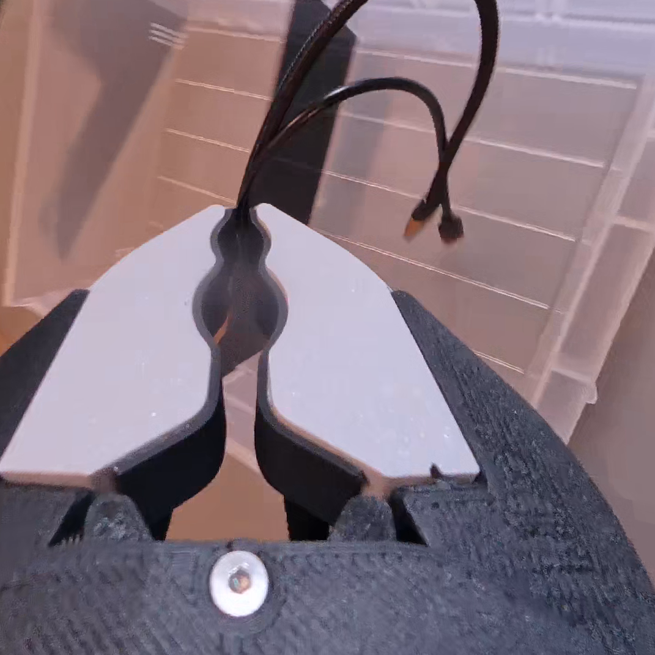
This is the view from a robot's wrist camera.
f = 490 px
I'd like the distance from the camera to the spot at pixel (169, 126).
around 31.7 centimeters
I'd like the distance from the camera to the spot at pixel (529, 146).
around 24.5 centimeters
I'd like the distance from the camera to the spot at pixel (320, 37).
around 10.5 centimeters
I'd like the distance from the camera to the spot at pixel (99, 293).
around 8.8 centimeters
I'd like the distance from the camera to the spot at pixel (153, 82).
around 30.2 centimeters
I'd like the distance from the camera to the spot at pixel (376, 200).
around 27.8 centimeters
